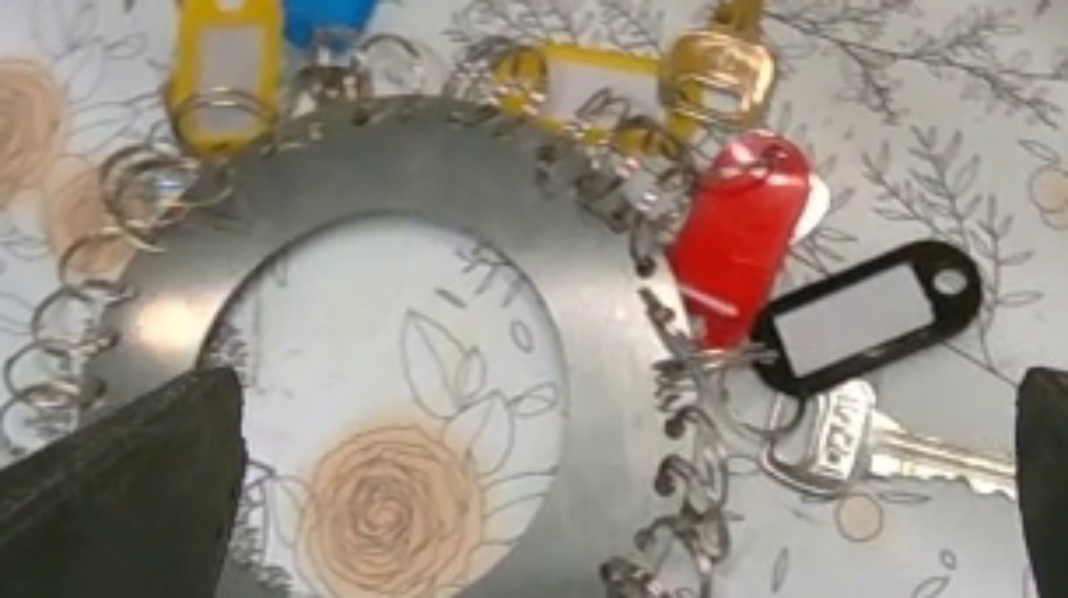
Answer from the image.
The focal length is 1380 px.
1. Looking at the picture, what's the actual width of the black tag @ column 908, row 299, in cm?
about 2.0 cm
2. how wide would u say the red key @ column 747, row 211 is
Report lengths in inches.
about 0.8 in
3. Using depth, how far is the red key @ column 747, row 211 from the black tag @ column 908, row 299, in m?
about 0.037 m
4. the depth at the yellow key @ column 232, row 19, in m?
about 0.299 m
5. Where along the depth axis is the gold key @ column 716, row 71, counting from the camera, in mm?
about 300 mm
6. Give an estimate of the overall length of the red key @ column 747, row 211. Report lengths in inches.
about 1.8 in
